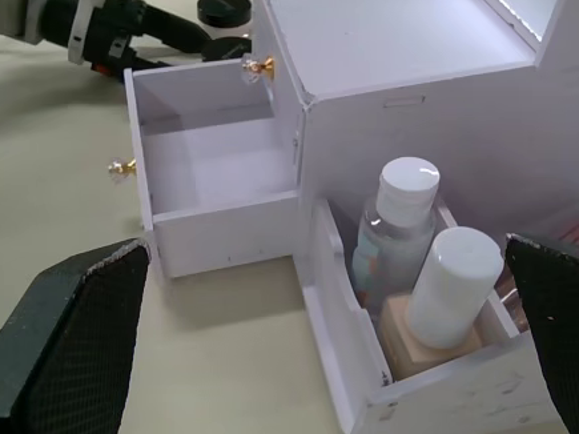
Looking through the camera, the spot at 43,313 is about 7 cm away.
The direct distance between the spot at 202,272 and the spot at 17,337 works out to 25 cm.
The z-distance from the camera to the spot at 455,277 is 17 cm.
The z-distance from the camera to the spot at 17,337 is 6 cm.
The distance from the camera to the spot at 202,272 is 31 cm.
